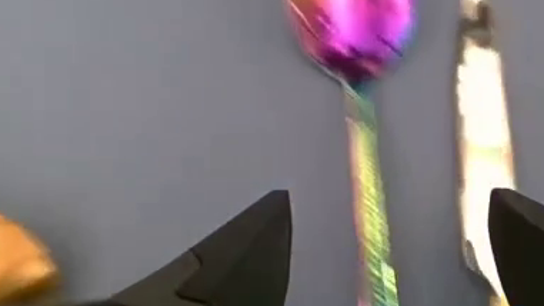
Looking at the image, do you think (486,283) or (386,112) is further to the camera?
(386,112)

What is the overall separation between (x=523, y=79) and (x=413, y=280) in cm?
7.5

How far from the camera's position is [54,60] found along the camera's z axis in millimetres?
171

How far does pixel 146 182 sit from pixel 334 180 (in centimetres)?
5.7

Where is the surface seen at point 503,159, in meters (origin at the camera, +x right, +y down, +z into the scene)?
(0.070, 0.002, 0.133)

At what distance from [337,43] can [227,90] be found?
1.56 inches

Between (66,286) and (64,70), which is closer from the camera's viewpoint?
(66,286)

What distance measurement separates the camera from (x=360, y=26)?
0.460 ft

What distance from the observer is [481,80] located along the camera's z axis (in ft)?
0.469

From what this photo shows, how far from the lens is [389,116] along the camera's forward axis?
0.472 ft

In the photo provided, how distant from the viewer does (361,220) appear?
0.133m

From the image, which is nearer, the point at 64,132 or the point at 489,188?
the point at 489,188

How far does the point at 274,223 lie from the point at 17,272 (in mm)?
85

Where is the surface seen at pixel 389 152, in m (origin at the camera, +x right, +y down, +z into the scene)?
(0.036, 0.000, 0.140)

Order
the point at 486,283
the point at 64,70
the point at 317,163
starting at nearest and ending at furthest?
the point at 486,283 → the point at 317,163 → the point at 64,70

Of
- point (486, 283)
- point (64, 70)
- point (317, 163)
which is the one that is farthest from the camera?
point (64, 70)

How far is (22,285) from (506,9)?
0.565 feet

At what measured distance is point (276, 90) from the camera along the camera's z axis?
0.154 meters

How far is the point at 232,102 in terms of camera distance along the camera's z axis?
0.154 meters

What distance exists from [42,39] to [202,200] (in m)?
0.087

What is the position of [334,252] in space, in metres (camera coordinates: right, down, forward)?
(0.018, 0.028, 0.132)

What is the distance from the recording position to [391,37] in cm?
14.2

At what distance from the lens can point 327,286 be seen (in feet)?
0.421
